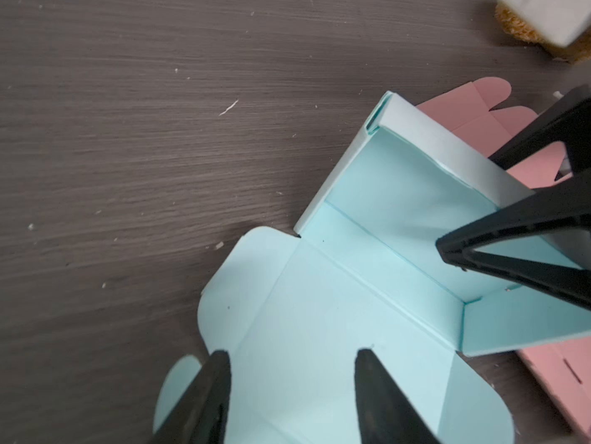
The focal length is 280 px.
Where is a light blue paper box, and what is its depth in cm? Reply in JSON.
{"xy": [331, 292], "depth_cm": 20.5}
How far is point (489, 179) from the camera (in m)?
0.144
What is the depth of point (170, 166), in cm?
21.4
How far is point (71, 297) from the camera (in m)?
0.168
